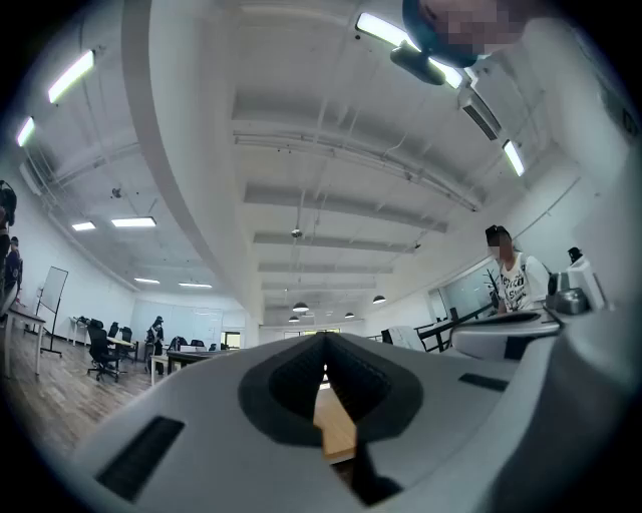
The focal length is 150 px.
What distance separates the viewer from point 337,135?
5.522 feet

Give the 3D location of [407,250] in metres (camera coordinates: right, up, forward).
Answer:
(2.983, 0.181, 4.820)

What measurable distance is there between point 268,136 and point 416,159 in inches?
90.98

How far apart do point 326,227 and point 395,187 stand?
1817 mm

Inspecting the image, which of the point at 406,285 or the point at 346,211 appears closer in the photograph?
the point at 346,211

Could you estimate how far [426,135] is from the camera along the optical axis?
1688mm

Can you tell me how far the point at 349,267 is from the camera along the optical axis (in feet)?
18.498

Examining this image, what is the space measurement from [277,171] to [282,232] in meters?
1.655

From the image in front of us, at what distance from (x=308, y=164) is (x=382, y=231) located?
2787 millimetres

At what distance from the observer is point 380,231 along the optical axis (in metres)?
4.013

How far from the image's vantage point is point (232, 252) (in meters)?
2.309

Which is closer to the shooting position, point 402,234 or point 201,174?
point 201,174

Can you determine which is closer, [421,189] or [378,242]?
[421,189]

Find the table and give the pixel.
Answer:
(334, 426)

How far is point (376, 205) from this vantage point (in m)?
3.127

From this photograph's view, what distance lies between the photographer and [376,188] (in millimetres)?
2725

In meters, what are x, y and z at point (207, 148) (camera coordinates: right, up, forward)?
(-1.080, 1.020, 1.048)

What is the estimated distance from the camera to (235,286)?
2.529 meters
